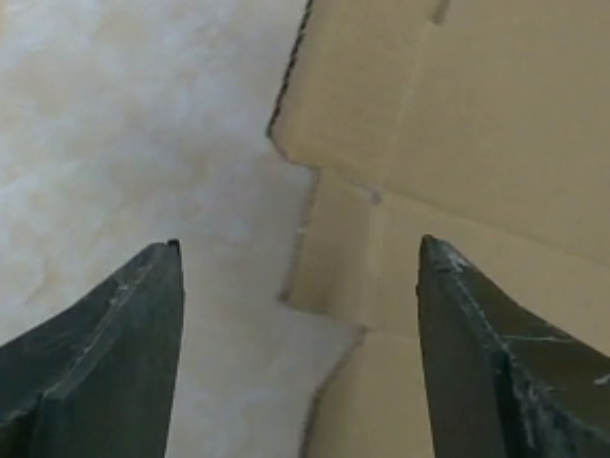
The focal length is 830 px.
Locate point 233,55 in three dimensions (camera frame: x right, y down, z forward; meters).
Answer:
(-0.043, -0.104, 0.488)

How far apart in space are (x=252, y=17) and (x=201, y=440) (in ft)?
0.820

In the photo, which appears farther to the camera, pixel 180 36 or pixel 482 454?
pixel 180 36

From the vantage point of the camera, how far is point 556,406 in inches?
3.05

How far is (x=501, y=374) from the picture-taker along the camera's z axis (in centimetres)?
8.9

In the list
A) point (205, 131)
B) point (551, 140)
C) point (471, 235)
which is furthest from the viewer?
point (205, 131)

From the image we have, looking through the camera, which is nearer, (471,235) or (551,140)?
(471,235)

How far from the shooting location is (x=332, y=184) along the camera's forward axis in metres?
0.169

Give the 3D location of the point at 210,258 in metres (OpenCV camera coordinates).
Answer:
(-0.050, 0.015, 0.440)

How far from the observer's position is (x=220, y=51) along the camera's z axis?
0.488 metres

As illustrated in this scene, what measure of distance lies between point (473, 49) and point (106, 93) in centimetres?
32.1

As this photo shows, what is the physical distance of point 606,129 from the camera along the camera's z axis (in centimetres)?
24.9

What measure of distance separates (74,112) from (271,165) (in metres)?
0.116

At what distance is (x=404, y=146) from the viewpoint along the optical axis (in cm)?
17.9

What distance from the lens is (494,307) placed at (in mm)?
110

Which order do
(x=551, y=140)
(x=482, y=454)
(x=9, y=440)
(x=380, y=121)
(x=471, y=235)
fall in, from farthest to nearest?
1. (x=551, y=140)
2. (x=471, y=235)
3. (x=380, y=121)
4. (x=482, y=454)
5. (x=9, y=440)

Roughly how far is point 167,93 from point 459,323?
1.279 ft

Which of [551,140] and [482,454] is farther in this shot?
[551,140]

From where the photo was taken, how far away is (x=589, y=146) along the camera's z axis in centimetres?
24.3

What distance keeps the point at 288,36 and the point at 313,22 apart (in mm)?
349

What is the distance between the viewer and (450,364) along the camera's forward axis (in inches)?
4.49

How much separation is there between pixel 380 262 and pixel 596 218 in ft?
0.347

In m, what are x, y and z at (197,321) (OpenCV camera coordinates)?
(-0.055, 0.047, 0.427)
